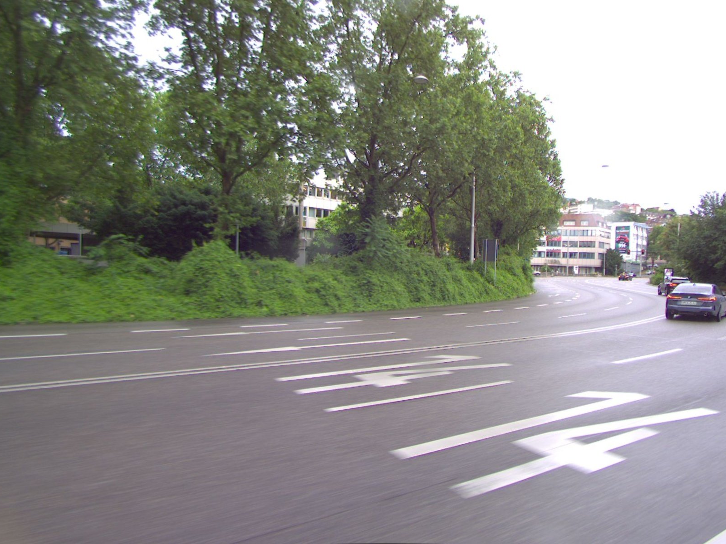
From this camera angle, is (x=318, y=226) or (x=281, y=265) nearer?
(x=281, y=265)

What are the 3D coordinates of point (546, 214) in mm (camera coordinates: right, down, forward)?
(18960, -5754, 45155)

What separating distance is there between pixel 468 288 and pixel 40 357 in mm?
23882

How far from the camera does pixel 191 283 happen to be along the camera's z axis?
59.6 ft

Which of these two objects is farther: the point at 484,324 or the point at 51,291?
the point at 51,291

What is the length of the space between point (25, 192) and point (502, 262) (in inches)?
1285

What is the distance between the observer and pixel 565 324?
13.9m

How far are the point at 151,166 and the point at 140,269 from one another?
103 ft

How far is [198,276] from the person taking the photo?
59.4ft

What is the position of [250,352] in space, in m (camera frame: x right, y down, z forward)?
(-2.15, 1.49, 8.70)

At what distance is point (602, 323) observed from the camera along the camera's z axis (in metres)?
14.5

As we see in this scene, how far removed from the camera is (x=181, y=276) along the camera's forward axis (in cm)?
1824

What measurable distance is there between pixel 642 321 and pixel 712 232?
4915 cm

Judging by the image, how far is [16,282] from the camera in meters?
16.4

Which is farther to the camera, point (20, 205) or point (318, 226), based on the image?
point (318, 226)

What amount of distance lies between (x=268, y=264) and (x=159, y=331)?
904 centimetres

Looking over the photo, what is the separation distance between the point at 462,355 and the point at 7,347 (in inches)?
357

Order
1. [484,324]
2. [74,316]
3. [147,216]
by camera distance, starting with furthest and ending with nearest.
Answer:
[147,216] > [74,316] > [484,324]

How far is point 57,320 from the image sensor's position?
15406 millimetres

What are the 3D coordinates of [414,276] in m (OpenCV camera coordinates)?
(2.99, 0.26, 25.27)

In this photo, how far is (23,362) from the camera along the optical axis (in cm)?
785

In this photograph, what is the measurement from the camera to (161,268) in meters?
19.8

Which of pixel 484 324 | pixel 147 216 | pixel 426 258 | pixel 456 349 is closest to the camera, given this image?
pixel 456 349
